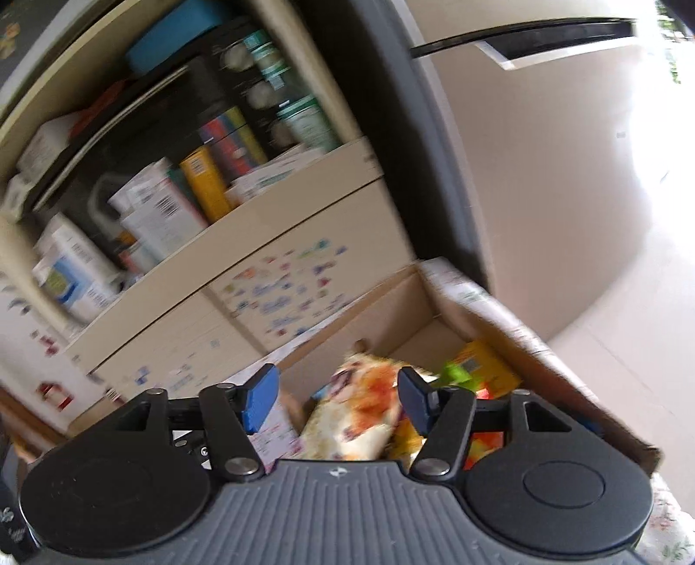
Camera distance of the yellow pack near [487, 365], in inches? Measured from the camera, the yellow pack near [487, 365] is 10.7 inches away.
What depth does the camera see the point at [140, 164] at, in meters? Relative to the camera, the point at [140, 164] sits at a depth of 0.378 meters.
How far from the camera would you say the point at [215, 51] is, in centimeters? The distance between the lens and the point at [215, 51] is 31.8 centimeters.
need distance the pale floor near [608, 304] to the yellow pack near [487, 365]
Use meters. The segment joining the pale floor near [608, 304] and the yellow pack near [487, 365] has a length of 0.517 meters.
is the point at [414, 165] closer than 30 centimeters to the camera No.
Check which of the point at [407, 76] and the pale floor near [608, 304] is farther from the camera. Comparing the point at [407, 76] with the pale floor near [608, 304], the object at greater depth is the pale floor near [608, 304].
